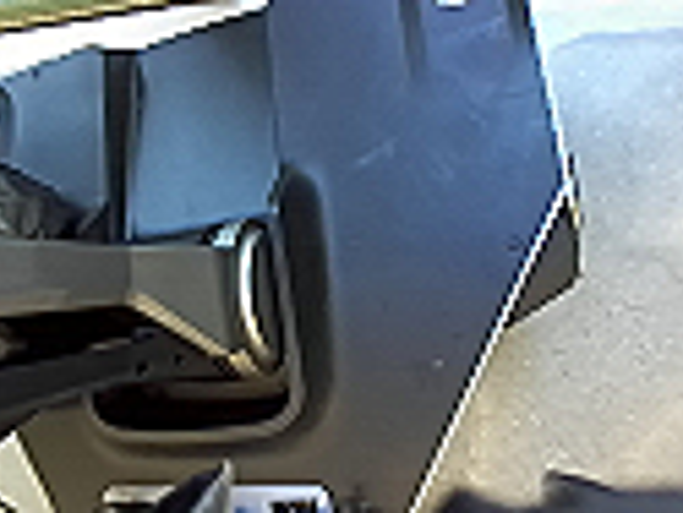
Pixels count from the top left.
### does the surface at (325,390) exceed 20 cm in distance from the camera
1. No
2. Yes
2. Yes

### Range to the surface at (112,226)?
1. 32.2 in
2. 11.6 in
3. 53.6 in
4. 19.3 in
4. 19.3 in

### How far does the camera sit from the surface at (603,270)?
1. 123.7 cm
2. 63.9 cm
2. 63.9 cm

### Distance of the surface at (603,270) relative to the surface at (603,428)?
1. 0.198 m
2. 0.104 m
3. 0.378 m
1. 0.198 m

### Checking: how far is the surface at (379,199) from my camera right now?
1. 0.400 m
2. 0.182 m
1. 0.400 m

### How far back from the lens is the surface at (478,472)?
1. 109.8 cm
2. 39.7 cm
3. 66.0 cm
3. 66.0 cm

